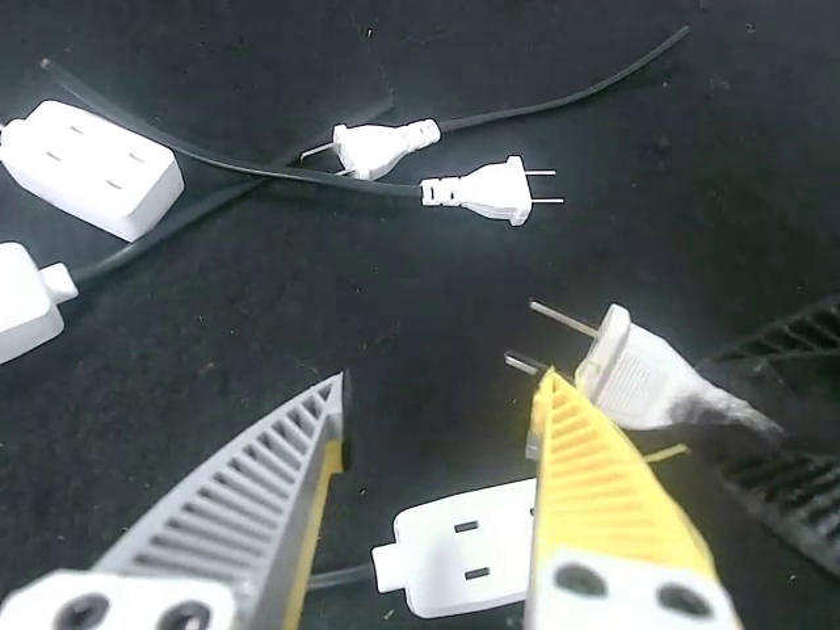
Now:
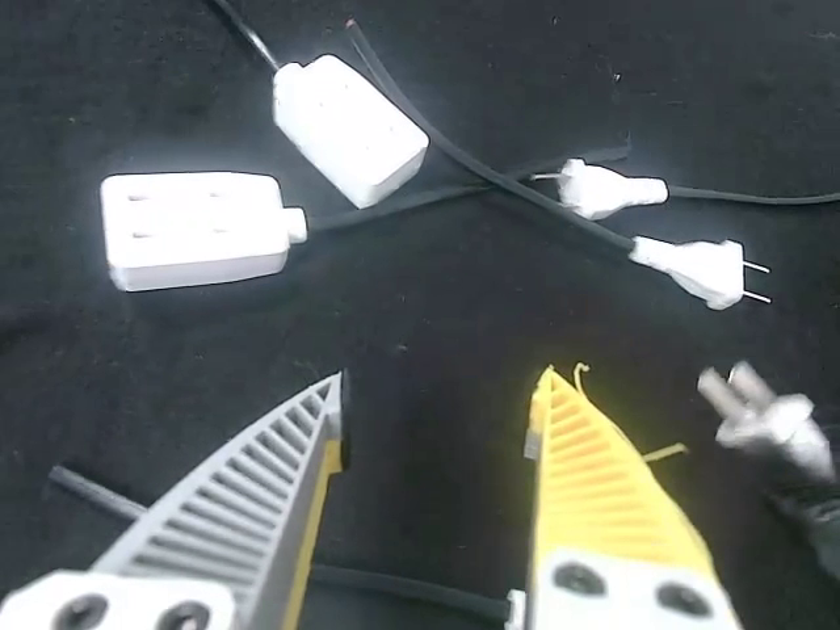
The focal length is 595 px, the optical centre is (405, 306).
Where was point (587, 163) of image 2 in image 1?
[350, 126]
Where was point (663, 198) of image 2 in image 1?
[437, 137]
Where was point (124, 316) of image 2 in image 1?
out of view
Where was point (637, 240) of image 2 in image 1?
[424, 185]
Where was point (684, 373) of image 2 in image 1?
[501, 295]
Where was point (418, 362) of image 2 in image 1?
[232, 375]
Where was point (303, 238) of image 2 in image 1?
[74, 292]
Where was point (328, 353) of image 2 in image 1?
[134, 397]
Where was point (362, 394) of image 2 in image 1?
[182, 425]
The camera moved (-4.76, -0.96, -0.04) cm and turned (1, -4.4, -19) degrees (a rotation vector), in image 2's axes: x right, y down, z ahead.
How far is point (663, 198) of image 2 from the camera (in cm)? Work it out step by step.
Same point in image 1: (437, 137)
Lens distortion: small
Without the rotation = (437, 137) rotated by (-1, 4.4, 19) degrees = (534, 174)
Shift in x = 534 - 663 = -129 px
Pixels from centre = 534 - 405 = 129 px
Depth = (focal length * move right - pixels from centre * move ahead) / shift = (595 * (-4.76) - 129 * (-0.04)) / (-129) = (-2832.2 - (-5.16)) / (-129) = -2827.04 / (-129) = 21.9 cm
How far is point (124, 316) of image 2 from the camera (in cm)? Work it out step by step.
Same point in image 1: out of view, so can't triangulate
Estimated depth ≈ 17.3 cm
